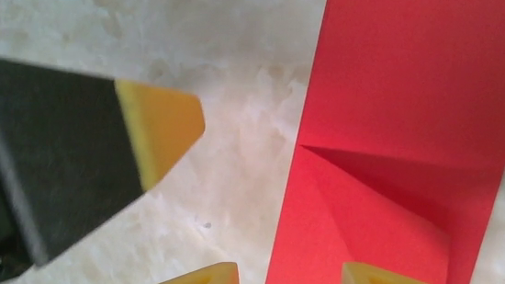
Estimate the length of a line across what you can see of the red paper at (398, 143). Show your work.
True size ≈ 9.3 cm
Opposite edges: (302, 117), (502, 172)
Size in pixels = √((502 − 302)² + (172 − 117)²) = 207 px
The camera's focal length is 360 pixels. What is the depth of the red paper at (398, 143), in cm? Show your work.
Depth = focal length × true size ÷ size in pixels = 360 × 9.3 ÷ 207 = 16.2 cm
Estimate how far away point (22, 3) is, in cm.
33.3
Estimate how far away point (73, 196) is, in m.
0.09
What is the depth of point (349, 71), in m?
0.18
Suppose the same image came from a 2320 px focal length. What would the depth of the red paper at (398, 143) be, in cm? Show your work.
Depth = focal length × true size ÷ size in pixels = 2320 × 9.3 ÷ 207 = 104.2 cm
